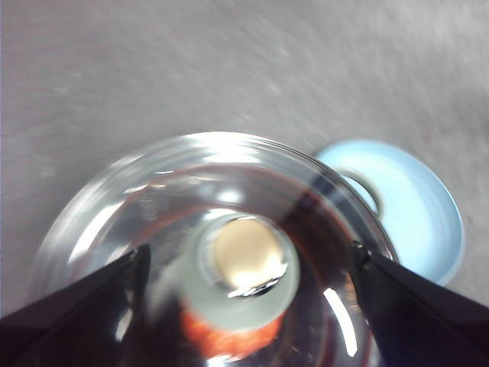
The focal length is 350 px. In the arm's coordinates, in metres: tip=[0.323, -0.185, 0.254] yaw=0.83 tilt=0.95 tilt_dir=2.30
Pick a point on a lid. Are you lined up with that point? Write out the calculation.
Lid: pixel (269, 302)
Where the gripper would land if it went straight down: (236, 293)
Gap right in the picture: about 0.021 m
Gap up in the picture: about 0.001 m
Picture right, in the arm's axes = (cos(yaw), sin(yaw)) = (cos(0.83), sin(0.83)) = (0.675, 0.738)
Picture up, in the arm's axes = (-sin(yaw), cos(yaw)) = (-0.738, 0.675)
Move = gap right * picture right + gap up * picture up = 0.021 * (0.675, 0.738) + 0.001 * (-0.738, 0.675) = (0.013, 0.016) m
Goal = tip + move = (0.323, -0.185) + (0.013, 0.016) = (0.336, -0.169) m
Length of the move = sqrt(0.013^2 + 0.016^2) = 0.021 m
Lined up (within 0.02 m)? 0.021 >= 0.02, so no
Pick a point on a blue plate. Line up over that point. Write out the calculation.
Blue plate: pixel (413, 204)
Where the gripper would land if it went straight down: (236, 293)
Gap right in the picture: about 0.246 m
Gap up in the picture: about 0.175 m
Picture right, in the arm's axes = (cos(yaw), sin(yaw)) = (cos(0.83), sin(0.83)) = (0.675, 0.738)
Picture up, in the arm's axes = (-sin(yaw), cos(yaw)) = (-0.738, 0.675)
Move = gap right * picture right + gap up * picture up = 0.246 * (0.675, 0.738) + 0.175 * (-0.738, 0.675) = (0.037, 0.300) m
Goal = tip + move = (0.323, -0.185) + (0.037, 0.300) = (0.360, 0.115) m
Length of the move = sqrt(0.037^2 + 0.300^2) = 0.302 m
Lined up before the move (within 0.02 m)? 0.302 >= 0.02, so no
